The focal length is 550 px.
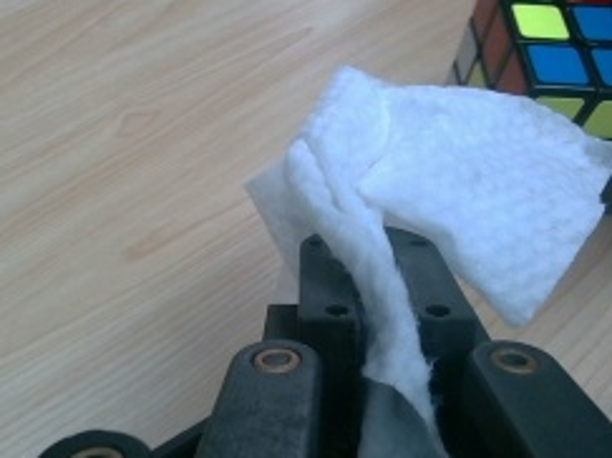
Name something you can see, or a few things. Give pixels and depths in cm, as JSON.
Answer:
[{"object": "white wet wipe", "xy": [434, 182], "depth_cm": 10.4}]

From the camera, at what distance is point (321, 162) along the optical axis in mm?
100

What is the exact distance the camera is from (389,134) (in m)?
0.107

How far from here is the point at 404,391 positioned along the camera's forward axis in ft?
0.253

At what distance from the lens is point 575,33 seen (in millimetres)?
158

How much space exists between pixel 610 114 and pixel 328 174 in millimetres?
98

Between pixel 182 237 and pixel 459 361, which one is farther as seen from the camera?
pixel 182 237

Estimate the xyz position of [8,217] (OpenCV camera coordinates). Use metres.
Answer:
(-0.115, -0.004, 0.212)

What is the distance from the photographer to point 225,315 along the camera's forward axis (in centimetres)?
19.1

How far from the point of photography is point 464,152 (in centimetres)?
10.7

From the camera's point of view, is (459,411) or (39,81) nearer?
(459,411)

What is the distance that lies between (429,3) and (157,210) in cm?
18.6

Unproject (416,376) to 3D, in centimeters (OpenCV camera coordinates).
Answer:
(1.6, 2.1, 7.7)

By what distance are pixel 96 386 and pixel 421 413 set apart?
0.437 ft

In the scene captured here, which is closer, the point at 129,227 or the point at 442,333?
the point at 442,333

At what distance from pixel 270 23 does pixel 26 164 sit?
0.136 metres

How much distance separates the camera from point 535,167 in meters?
0.106

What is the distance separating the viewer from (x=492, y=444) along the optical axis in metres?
0.063
